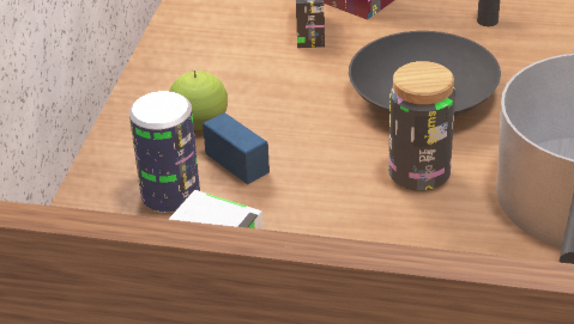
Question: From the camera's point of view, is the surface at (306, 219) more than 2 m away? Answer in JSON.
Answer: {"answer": false}

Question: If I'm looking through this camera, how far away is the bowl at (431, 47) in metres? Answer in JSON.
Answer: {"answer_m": 1.52}

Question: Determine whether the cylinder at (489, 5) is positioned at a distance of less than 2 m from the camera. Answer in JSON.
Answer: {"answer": true}

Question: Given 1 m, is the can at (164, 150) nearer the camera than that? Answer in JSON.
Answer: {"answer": false}

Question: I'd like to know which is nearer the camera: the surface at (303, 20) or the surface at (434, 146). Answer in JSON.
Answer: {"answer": "surface at (434, 146)"}

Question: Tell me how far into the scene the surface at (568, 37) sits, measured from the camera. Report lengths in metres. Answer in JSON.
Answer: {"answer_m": 1.56}

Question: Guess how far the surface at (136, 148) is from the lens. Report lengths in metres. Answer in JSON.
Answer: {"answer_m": 1.28}

